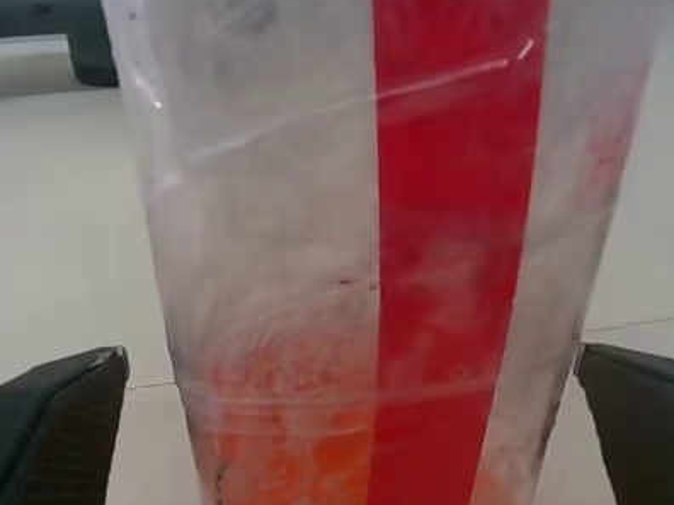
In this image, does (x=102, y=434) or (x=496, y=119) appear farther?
(x=102, y=434)

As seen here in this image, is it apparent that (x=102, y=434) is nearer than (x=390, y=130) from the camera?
No

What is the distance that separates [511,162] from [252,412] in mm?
36

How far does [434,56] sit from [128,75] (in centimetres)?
2.9

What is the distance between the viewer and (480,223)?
62 millimetres

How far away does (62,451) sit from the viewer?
0.235 feet

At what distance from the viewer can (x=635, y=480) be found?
8.3 centimetres

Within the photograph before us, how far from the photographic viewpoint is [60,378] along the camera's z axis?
0.257 feet

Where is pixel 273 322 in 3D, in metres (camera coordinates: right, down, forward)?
(-0.006, 0.007, 0.066)

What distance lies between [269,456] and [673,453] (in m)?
0.045

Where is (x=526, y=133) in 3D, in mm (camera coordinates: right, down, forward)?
(18, -11, 65)

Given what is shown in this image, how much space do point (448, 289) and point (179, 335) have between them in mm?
28

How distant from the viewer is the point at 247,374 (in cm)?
6.8

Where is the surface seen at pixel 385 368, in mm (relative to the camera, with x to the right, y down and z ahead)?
(5, 12, 67)

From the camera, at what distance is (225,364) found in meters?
0.068

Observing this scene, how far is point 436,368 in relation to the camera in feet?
0.222

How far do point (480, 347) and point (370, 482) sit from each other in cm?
1.9

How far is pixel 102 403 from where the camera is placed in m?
0.088

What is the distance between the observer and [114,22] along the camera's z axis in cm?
6.4
